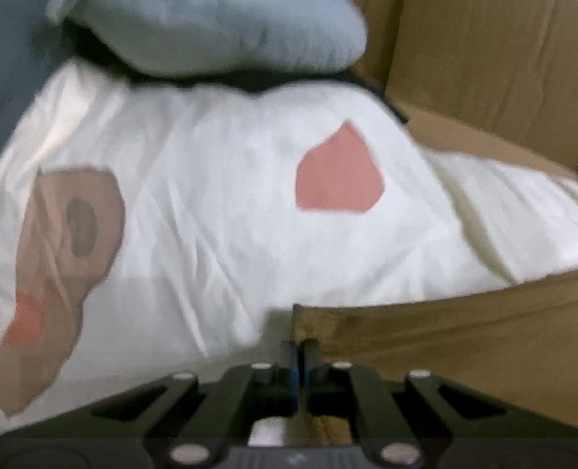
Relative to the camera, the grey neck pillow @ column 212, row 15 sits at a depth of 197 millimetres.
The range from the camera to the white quilt @ column 212, row 223 is 185 millimetres.
Point column 120, row 351 lies at a distance from the white quilt @ column 212, row 223 of about 83 millimetres.
Going straight from point column 320, row 158 to the brown garment @ column 517, row 339 covers 168 millimetres.
As far as I can tell, point column 565, row 321 is 188 millimetres from the camera.
Between point column 394, row 87 and the brown garment @ column 517, row 339, the one lying at greater depth is point column 394, row 87.
From where the picture was taken, point column 313, row 233 is about 194 millimetres away.
